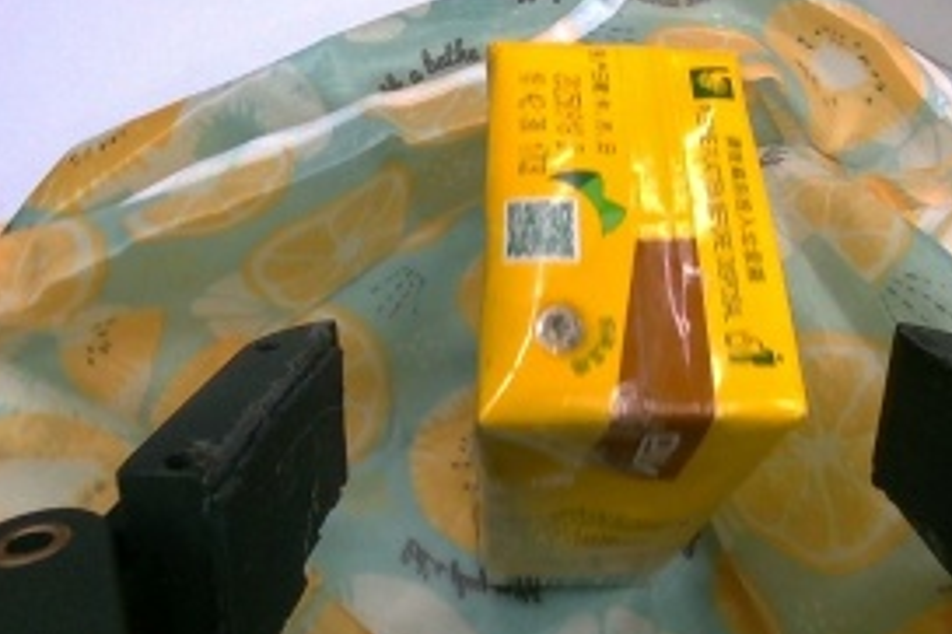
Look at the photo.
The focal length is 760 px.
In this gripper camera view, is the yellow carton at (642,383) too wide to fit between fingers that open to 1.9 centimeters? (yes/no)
yes

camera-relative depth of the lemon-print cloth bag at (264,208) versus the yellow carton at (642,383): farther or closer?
farther

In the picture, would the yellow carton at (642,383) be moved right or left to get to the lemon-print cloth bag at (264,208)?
left

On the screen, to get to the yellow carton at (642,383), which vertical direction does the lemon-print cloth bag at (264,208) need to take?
down

